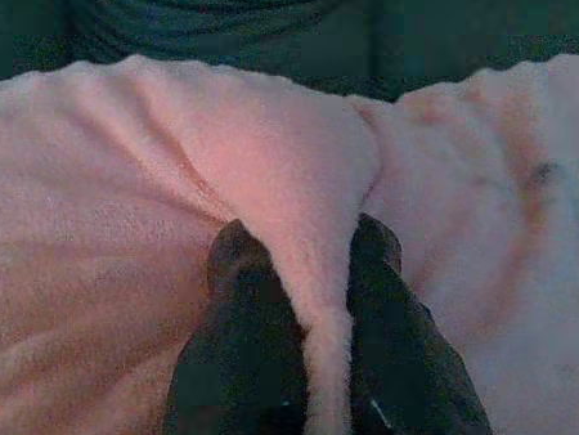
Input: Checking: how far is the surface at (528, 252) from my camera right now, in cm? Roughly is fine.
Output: Close to 11 centimeters.
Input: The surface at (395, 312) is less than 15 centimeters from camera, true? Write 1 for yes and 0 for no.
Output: 1
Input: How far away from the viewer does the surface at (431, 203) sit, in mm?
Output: About 117 millimeters from the camera.
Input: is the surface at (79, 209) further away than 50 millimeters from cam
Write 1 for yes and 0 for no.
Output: 1
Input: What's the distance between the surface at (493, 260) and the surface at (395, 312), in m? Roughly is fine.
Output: The distance is about 0.05 meters.
